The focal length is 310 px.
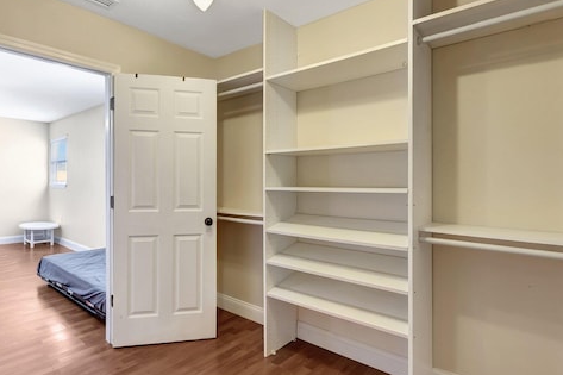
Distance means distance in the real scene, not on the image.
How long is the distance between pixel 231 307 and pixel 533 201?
2524 millimetres

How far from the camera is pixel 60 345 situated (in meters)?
2.30

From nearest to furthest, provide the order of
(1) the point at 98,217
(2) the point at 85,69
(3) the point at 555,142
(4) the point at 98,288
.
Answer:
1. (3) the point at 555,142
2. (2) the point at 85,69
3. (4) the point at 98,288
4. (1) the point at 98,217

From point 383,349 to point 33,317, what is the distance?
122 inches

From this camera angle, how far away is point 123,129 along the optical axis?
7.57 feet

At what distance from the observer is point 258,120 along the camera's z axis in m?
2.97

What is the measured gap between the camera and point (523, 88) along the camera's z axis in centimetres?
188

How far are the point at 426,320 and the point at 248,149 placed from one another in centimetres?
196

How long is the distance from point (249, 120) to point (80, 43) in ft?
5.00

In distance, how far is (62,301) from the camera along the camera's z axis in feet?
10.4

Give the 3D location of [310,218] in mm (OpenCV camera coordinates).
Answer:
(208, 247, 2572)

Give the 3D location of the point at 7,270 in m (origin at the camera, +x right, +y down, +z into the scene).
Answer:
(-3.99, 1.22, 4.12)

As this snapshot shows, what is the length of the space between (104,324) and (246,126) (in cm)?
228

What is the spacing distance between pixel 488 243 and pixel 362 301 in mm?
812

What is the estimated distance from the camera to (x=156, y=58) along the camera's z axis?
2.70 meters

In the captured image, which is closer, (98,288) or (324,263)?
(324,263)

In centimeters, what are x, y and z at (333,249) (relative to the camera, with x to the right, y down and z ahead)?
(38, 47, 249)

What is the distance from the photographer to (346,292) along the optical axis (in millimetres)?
2323

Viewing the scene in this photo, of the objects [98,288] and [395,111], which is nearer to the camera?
[395,111]

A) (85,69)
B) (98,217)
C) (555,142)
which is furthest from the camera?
(98,217)

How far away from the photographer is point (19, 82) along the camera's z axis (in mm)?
3754

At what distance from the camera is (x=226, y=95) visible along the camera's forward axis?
297 cm
